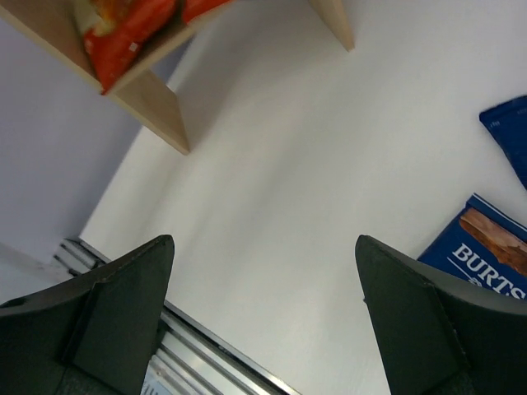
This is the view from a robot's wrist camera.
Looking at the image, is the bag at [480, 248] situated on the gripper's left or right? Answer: Right.
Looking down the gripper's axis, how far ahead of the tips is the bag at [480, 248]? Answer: Approx. 11.3 cm.
